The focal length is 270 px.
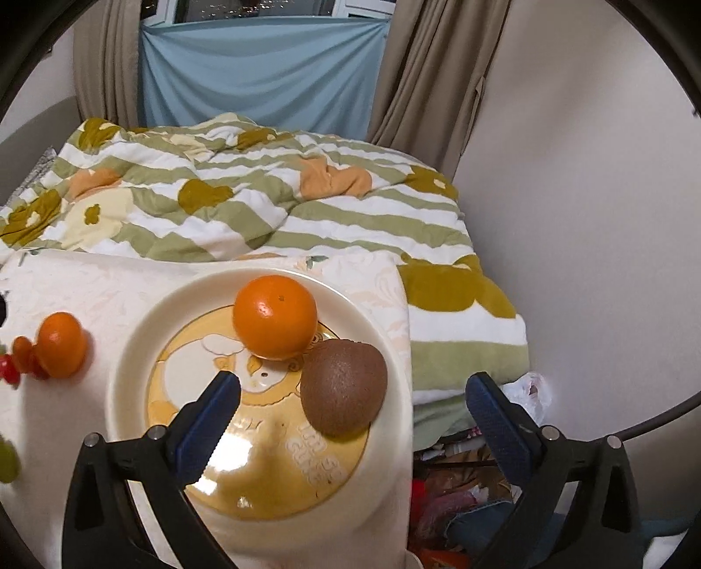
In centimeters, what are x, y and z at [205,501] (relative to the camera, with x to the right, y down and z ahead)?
(-9.0, 12.6, 11.3)

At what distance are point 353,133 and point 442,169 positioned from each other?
501 millimetres

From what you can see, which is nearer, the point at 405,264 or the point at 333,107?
the point at 405,264

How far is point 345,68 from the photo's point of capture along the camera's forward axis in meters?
0.926

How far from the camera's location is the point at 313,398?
0.150 metres

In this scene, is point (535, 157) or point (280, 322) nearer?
point (280, 322)

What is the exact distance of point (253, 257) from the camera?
46.8cm

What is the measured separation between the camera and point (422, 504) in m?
0.440

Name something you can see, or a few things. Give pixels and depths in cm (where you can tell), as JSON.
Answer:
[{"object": "cream plate", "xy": [132, 367], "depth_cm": 13.7}, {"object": "wall", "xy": [591, 219]}, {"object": "brown kiwi", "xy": [344, 387], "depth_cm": 14.8}]

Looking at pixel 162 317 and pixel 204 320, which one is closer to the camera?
pixel 162 317

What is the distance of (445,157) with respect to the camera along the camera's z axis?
105.5 centimetres

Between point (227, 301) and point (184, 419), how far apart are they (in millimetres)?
145

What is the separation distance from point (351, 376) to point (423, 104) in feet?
4.113

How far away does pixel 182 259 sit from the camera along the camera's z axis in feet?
1.342

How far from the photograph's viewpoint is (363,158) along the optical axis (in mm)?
870

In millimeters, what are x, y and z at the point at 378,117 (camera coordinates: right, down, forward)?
(128, -836, 1032)

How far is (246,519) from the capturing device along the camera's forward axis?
0.113 metres

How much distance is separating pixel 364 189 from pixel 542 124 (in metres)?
0.597
